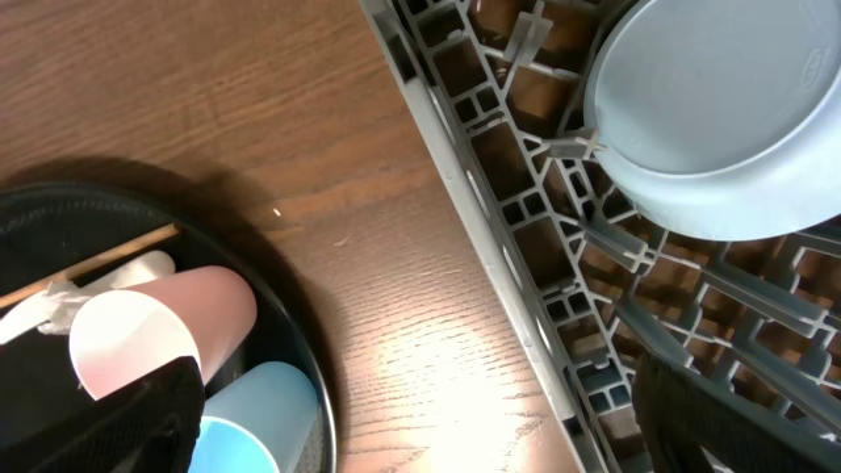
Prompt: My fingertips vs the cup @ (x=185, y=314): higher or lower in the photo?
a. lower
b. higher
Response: a. lower

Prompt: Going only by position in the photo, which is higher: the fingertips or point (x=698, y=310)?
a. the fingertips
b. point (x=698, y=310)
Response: b. point (x=698, y=310)

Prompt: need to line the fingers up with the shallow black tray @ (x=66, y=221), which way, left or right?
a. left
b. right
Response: a. left

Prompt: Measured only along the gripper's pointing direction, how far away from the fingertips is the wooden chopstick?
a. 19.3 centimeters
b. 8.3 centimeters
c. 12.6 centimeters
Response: a. 19.3 centimeters

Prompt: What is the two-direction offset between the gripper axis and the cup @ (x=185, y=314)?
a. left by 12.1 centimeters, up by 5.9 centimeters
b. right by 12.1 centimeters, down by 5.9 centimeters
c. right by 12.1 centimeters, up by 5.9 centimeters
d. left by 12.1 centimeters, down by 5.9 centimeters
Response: d. left by 12.1 centimeters, down by 5.9 centimeters

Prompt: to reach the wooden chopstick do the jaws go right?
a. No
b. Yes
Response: a. No

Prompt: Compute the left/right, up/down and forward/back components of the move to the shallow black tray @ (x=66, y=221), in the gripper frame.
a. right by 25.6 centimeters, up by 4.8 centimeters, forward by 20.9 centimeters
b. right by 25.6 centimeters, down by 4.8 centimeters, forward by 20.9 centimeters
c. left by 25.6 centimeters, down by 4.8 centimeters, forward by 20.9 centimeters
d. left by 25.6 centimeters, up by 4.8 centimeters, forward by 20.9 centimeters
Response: c. left by 25.6 centimeters, down by 4.8 centimeters, forward by 20.9 centimeters

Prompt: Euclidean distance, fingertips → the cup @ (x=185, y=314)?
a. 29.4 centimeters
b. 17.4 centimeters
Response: b. 17.4 centimeters

